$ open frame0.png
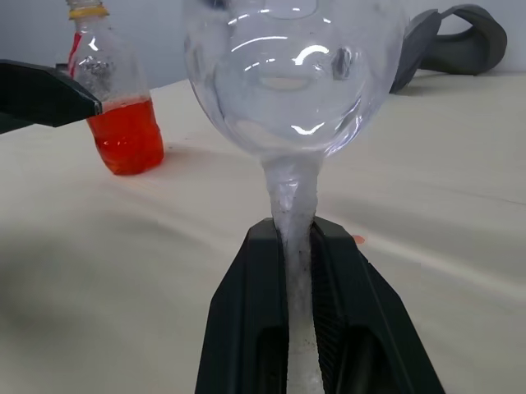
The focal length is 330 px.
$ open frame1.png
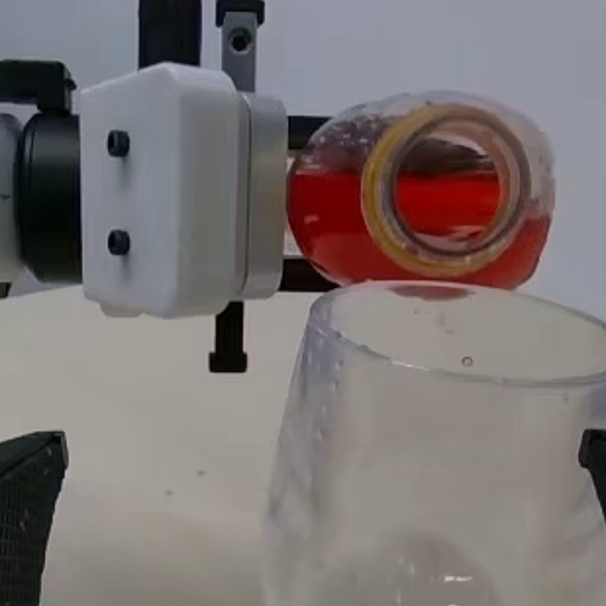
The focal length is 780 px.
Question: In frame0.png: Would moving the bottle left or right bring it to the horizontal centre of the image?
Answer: right

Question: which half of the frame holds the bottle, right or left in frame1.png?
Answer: right

